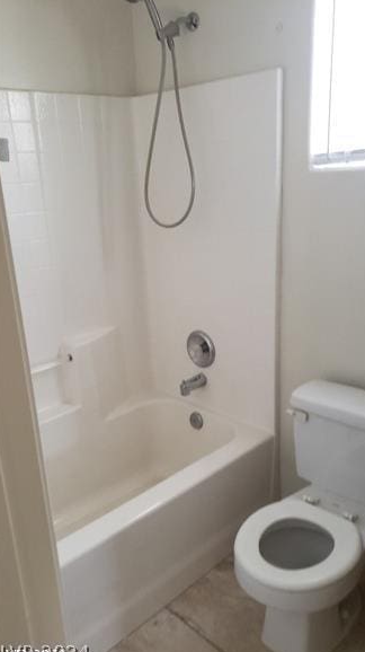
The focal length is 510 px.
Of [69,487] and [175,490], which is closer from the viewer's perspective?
[175,490]

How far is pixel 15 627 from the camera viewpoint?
778 millimetres

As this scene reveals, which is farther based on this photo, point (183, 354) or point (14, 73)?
point (183, 354)

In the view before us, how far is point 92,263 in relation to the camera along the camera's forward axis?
2.23 meters

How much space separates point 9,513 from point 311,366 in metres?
1.38

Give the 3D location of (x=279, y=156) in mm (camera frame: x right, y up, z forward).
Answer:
(339, 590, 1771)

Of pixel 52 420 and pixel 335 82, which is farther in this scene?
pixel 52 420

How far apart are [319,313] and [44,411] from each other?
1.21 metres

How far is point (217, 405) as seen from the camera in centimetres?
224

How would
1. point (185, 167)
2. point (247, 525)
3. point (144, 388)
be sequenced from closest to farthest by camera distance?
point (247, 525)
point (185, 167)
point (144, 388)

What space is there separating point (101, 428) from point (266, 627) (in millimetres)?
1052

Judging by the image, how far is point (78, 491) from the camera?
2.22 meters

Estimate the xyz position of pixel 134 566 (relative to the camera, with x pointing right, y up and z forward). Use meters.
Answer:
(-0.16, -0.79, 1.66)

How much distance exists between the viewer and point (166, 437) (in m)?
2.42

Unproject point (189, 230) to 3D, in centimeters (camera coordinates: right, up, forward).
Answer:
(3, 40, 213)

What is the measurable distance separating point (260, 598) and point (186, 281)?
1.26 metres

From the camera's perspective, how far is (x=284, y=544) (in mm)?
1713

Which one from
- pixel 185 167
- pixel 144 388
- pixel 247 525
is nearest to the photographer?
pixel 247 525

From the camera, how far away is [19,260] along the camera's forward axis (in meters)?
1.99

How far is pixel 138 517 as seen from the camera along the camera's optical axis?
5.35 ft

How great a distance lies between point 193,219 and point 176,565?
52.3 inches

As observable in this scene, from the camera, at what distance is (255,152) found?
181 centimetres

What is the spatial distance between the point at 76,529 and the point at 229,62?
1907mm
